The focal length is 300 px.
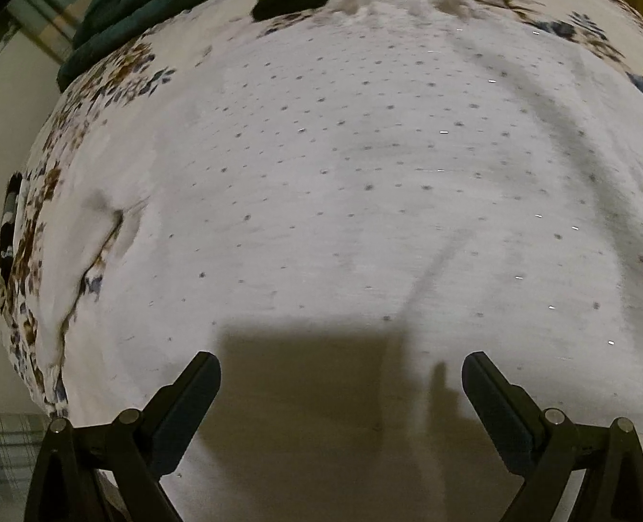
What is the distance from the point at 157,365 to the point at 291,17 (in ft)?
1.217

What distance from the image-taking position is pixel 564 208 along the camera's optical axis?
4.66 inches

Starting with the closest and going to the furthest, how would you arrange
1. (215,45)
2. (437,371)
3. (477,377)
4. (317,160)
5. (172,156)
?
(477,377)
(437,371)
(317,160)
(172,156)
(215,45)

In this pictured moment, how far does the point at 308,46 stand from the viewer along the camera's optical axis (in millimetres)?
212

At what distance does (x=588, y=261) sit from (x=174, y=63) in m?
0.480

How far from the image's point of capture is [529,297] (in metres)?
0.115

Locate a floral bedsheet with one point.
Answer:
(112, 82)

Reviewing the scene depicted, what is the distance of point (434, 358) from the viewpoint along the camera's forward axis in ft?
0.403

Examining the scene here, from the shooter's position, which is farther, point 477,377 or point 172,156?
point 172,156

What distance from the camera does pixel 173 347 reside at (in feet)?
0.547

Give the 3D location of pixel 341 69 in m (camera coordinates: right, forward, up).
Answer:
(0.013, 0.191, 0.147)

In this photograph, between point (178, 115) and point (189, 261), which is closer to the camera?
point (189, 261)

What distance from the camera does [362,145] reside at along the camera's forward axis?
166 millimetres

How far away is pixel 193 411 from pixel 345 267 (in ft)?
0.321

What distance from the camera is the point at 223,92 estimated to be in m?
0.226

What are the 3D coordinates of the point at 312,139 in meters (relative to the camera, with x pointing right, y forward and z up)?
(-0.006, 0.178, 0.078)

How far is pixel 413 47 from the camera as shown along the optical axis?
0.179 metres

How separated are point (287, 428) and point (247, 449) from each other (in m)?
0.033
